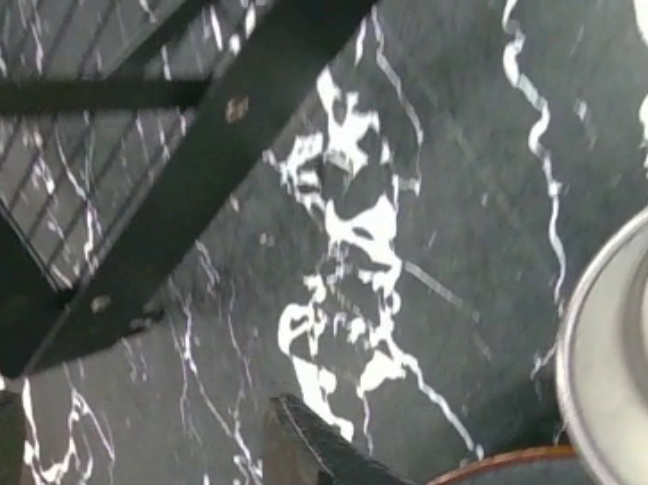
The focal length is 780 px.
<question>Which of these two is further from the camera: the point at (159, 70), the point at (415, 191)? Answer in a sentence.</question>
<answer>I think the point at (159, 70).</answer>
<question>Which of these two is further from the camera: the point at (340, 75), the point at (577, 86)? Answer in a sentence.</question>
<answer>I think the point at (340, 75).</answer>
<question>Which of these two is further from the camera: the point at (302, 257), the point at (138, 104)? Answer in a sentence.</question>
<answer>I think the point at (302, 257).</answer>
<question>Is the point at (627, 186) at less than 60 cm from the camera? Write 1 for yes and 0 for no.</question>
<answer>1</answer>
